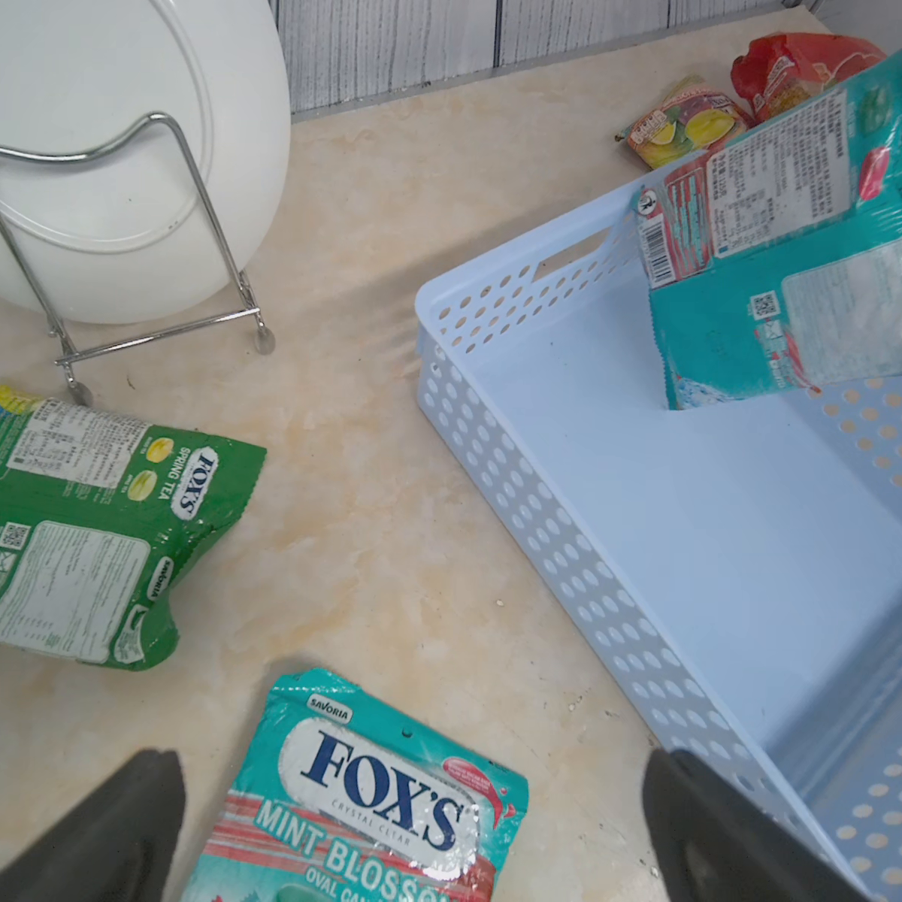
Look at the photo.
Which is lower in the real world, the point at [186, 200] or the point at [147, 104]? The point at [186, 200]
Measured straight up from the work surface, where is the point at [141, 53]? Around 5 inches
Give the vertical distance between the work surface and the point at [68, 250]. Around 3 inches
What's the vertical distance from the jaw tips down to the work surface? Around 7 inches
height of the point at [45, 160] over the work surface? Around 5 inches
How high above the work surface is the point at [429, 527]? Around 0 inches
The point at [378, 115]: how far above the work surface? Around 0 inches
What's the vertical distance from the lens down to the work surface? Around 11 inches
